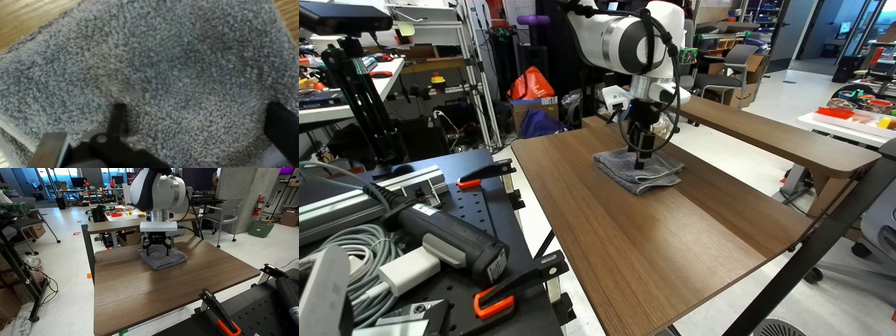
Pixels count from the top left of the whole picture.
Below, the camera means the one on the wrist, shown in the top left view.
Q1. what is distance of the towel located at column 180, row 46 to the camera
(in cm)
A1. 15.3 cm

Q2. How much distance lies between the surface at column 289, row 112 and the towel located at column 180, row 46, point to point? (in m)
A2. 0.072 m

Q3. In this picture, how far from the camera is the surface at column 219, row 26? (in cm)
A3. 14.9 cm

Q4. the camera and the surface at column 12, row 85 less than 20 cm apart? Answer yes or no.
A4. yes

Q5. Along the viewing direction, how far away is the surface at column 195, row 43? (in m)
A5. 0.152 m

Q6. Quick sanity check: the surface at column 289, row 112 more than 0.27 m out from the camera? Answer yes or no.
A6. no

